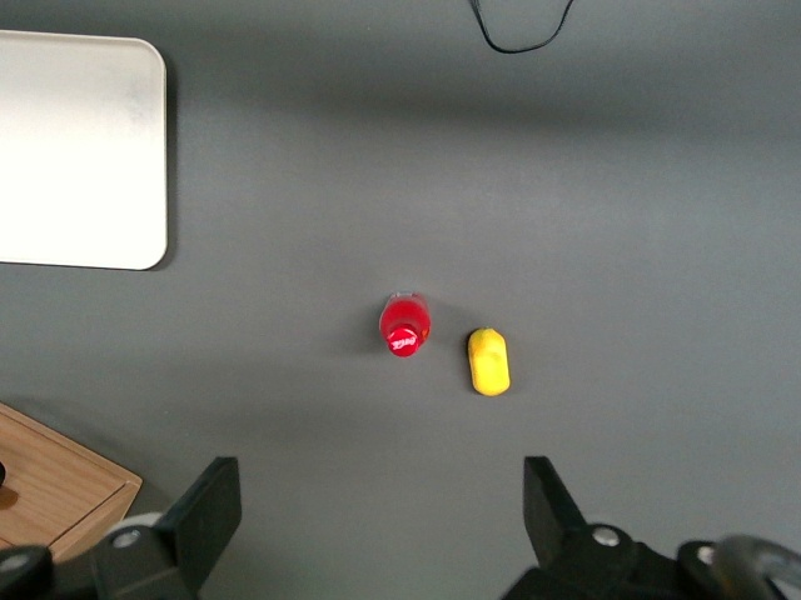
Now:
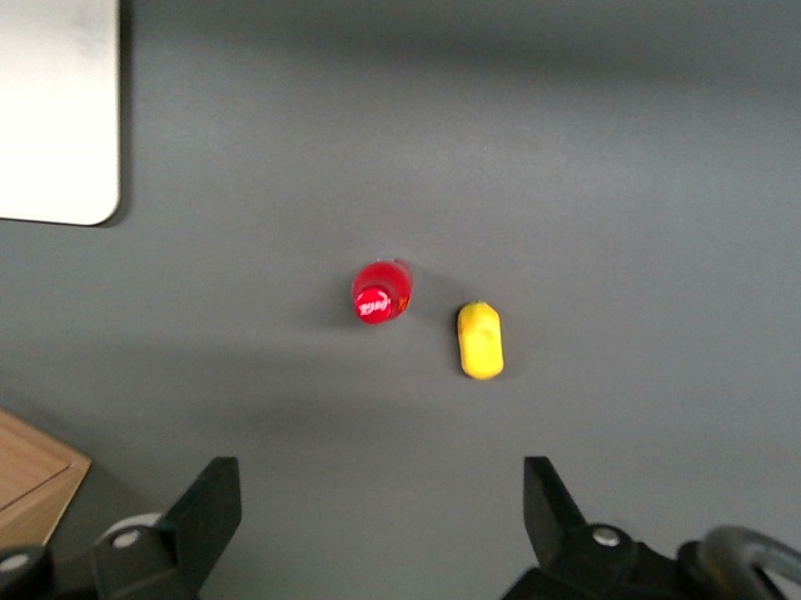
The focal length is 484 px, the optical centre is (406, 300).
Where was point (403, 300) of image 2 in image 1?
[425, 332]
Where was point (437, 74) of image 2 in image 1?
[444, 130]
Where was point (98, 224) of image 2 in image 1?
[148, 268]
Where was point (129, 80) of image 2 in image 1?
[175, 142]
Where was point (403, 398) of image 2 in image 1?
[421, 414]
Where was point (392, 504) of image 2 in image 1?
[413, 509]
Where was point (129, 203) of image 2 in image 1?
[176, 249]
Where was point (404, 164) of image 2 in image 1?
[418, 209]
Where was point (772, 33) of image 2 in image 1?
[732, 89]
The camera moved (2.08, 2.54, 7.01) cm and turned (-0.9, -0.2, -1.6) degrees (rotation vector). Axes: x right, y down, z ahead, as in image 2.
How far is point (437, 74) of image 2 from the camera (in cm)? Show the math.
Match in image 1: (444, 130)
Lens distortion: small
Without the rotation = (444, 130) rotated by (0.9, 0.2, 1.6) degrees = (451, 123)
Shift in y = 123 - 74 = 49 px
Pixels from centre = 123 - 300 = -177 px
Depth = (focal length · move down - pixels from centre · move ahead) / shift = (484 · 2.54 - (-177) · 7.01) / 49 = (1229.36 - (-1240.77)) / 49 = 2470.13 / 49 = 50.4 cm
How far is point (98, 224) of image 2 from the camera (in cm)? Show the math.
Match in image 1: (148, 268)
Lens distortion: small
Without the rotation = (148, 268) rotated by (0.9, 0.2, 1.6) degrees = (151, 253)
Shift in x = 151 - 98 = 53 px
Pixels from centre = 151 - 406 = -255 px
Depth = (focal length · move right - pixels from centre · move ahead) / shift = (484 · 2.08 - (-255) · 7.01) / 53 = (1006.72 - (-1787.55)) / 53 = 2794.27 / 53 = 52.7 cm
